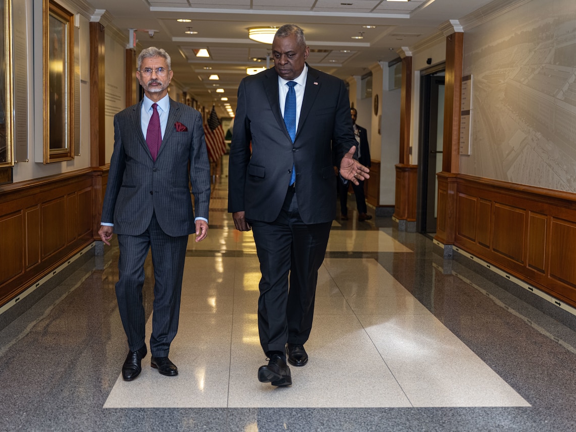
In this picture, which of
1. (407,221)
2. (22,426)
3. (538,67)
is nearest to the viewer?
(22,426)

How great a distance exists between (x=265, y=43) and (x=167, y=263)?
735cm

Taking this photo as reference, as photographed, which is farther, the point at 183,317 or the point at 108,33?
the point at 108,33

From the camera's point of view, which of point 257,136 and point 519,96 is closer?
point 257,136

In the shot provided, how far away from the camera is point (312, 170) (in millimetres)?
3246

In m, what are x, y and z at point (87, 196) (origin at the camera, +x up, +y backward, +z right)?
(0.21, -7.20, -2.22)

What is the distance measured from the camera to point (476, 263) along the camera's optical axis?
22.0 feet

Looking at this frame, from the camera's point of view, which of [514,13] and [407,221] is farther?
[407,221]

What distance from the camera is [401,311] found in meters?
4.88

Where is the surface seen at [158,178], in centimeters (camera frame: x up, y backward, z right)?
(19, -324, -65)

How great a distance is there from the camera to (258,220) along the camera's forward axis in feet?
10.7

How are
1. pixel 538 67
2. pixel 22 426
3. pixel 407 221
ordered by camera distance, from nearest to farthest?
pixel 22 426 < pixel 538 67 < pixel 407 221

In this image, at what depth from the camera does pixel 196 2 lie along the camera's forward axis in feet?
22.5

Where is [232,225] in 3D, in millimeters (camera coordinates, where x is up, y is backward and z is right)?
(-139, -9910, -851)

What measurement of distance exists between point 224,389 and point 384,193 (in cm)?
882

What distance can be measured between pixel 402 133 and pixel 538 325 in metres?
5.68

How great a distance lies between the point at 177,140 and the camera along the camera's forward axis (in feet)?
10.8

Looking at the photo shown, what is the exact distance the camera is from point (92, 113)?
7.48 m

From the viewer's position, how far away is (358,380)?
3.39 m

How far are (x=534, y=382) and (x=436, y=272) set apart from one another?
10.2ft

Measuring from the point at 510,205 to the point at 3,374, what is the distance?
14.6ft

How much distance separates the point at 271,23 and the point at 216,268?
11.4ft

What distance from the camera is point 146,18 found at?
7.61 m
